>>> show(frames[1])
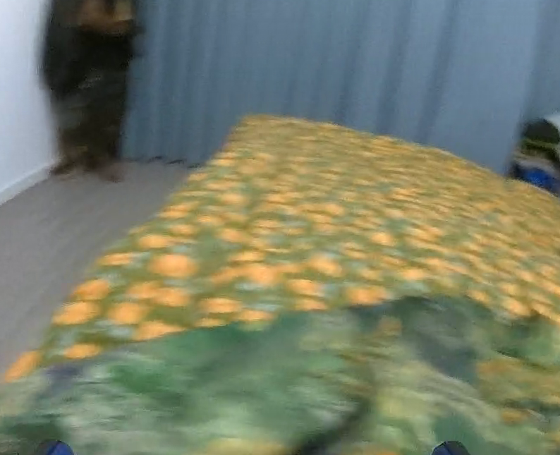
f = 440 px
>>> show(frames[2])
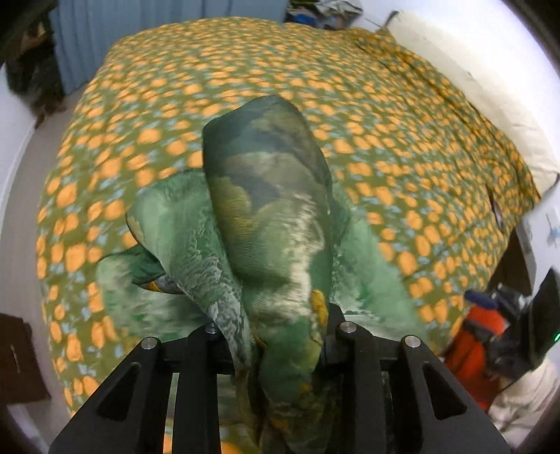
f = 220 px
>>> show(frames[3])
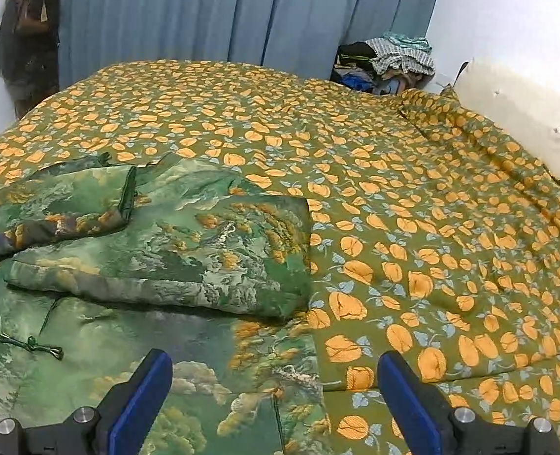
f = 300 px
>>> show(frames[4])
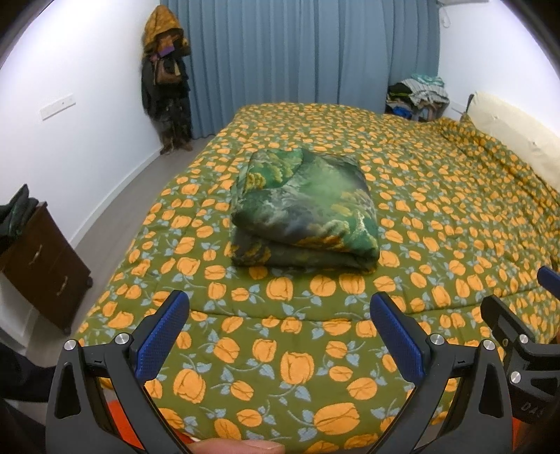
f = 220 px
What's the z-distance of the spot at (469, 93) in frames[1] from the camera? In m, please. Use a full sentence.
The camera sees the spot at (469, 93) in frames[1] at a depth of 2.178 metres.
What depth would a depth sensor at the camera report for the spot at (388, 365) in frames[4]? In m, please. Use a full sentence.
The spot at (388, 365) in frames[4] sits 0.230 metres from the camera.
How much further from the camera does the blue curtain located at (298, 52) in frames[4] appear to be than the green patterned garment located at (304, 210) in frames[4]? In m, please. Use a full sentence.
The depth gap between the green patterned garment located at (304, 210) in frames[4] and the farther blue curtain located at (298, 52) in frames[4] is 1.314 metres.
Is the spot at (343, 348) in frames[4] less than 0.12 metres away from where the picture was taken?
no
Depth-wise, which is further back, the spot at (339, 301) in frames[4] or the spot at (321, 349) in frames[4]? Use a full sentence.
Between the spot at (339, 301) in frames[4] and the spot at (321, 349) in frames[4], the more distant from the lens is the spot at (339, 301) in frames[4].
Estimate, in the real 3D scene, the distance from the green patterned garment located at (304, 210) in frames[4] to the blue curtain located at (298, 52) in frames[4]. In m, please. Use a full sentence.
The direct distance between the green patterned garment located at (304, 210) in frames[4] and the blue curtain located at (298, 52) in frames[4] works out to 2.212 metres.
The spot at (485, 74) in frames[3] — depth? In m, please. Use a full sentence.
The depth at the spot at (485, 74) in frames[3] is 1.180 metres.
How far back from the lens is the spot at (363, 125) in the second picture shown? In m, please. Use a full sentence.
The camera sees the spot at (363, 125) in the second picture shown at a depth of 0.509 metres.
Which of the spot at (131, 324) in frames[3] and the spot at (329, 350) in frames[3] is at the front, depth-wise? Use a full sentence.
In the comparison between the spot at (131, 324) in frames[3] and the spot at (329, 350) in frames[3], the closer to the camera is the spot at (131, 324) in frames[3].
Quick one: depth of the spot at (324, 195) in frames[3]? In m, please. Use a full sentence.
Judging by eye, the spot at (324, 195) in frames[3] is 0.570 metres from the camera.
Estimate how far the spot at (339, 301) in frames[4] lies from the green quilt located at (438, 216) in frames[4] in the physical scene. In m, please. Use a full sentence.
Measured point to point, the green quilt located at (438, 216) in frames[4] and the spot at (339, 301) in frames[4] are 0.422 metres apart.
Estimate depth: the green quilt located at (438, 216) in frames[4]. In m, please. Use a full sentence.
The camera is separated from the green quilt located at (438, 216) in frames[4] by 0.484 metres.
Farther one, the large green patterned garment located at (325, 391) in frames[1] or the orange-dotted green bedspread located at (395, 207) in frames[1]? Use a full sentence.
Measured from the camera, the farther of the large green patterned garment located at (325, 391) in frames[1] and the orange-dotted green bedspread located at (395, 207) in frames[1] is the orange-dotted green bedspread.
